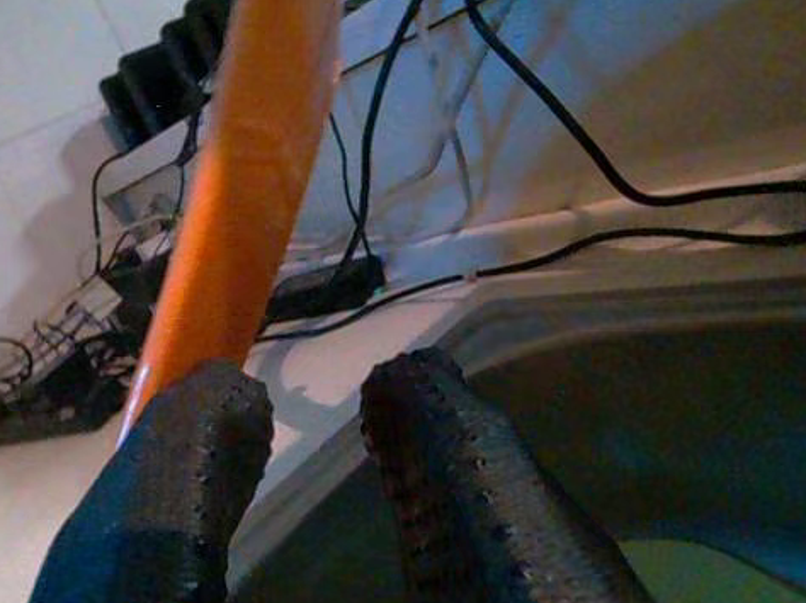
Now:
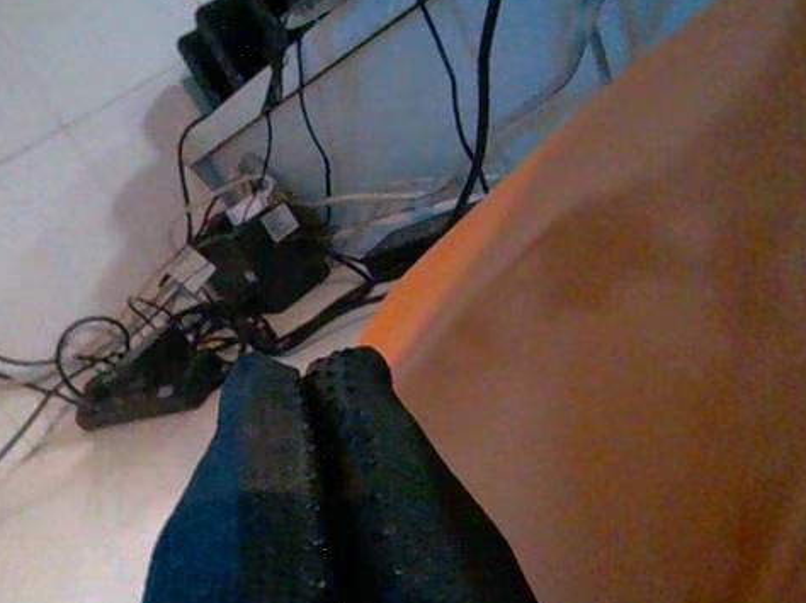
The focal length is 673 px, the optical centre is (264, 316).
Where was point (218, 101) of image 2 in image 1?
[135, 143]
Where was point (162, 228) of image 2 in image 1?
[72, 257]
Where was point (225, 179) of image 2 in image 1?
[136, 216]
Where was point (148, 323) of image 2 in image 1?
[53, 348]
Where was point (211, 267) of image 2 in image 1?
[118, 298]
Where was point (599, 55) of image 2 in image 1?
[458, 152]
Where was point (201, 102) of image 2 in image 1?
[118, 141]
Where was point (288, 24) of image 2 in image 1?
[205, 88]
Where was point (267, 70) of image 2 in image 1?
[183, 124]
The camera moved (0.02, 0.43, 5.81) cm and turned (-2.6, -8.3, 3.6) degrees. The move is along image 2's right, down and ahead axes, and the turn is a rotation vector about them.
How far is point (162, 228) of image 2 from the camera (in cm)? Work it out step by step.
In image 1: (72, 257)
Lens distortion: small
Without the rotation = (72, 257) rotated by (2.6, 8.3, -3.6) degrees = (169, 237)
Parallax in y = 237 - 228 = 9 px, too small to triangulate
Depth by eye ≈ 89.7 cm
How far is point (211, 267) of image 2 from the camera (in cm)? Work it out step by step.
In image 1: (118, 298)
Lens distortion: small
Without the rotation = (118, 298) rotated by (2.6, 8.3, -3.6) degrees = (216, 274)
Parallax in y = 274 - 267 = 7 px, too small to triangulate
Depth by eye ≈ 78.1 cm
